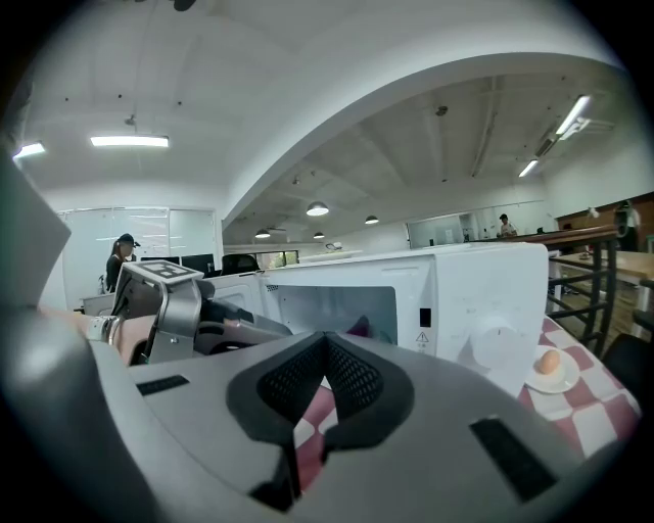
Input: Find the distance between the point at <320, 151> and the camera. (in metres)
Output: ~2.795 m.
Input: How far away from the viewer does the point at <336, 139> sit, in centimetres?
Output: ~251.5 cm.
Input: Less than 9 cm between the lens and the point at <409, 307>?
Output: No.
